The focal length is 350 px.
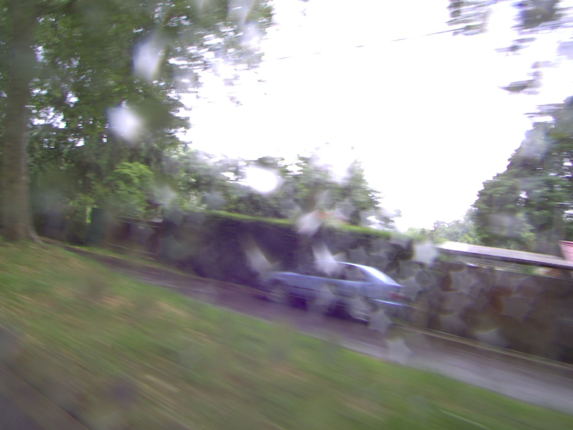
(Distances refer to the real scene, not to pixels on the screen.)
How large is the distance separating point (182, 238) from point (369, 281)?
8.69 m

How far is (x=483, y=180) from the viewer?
27.7 metres

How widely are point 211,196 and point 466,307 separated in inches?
486

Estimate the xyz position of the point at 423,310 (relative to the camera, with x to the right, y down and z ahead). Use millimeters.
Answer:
(3807, 2532, 9627)

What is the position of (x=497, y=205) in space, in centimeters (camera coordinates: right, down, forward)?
(1589, -66, 2626)

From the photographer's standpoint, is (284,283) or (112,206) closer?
(284,283)

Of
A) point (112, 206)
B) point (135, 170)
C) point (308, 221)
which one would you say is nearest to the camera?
point (308, 221)

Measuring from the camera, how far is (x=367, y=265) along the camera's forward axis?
10.5m

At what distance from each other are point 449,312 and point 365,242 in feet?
9.63

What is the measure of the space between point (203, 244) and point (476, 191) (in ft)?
79.7

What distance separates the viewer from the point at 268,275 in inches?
395

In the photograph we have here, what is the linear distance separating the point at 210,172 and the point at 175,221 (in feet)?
10.4

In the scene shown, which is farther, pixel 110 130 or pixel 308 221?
pixel 110 130

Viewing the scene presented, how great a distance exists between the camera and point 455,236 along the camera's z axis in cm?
7701

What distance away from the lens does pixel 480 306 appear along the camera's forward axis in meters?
8.87

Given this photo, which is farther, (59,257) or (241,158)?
(241,158)

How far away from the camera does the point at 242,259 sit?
42.3 feet

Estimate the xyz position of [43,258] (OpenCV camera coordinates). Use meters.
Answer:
(-5.32, 0.92, 7.85)

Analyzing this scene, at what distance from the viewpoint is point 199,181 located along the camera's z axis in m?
17.3

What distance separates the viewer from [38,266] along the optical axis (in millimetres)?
7046

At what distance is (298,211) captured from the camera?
14.4 metres

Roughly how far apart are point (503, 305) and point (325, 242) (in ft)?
16.6

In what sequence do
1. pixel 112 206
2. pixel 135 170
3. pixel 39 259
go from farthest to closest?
pixel 135 170 → pixel 112 206 → pixel 39 259
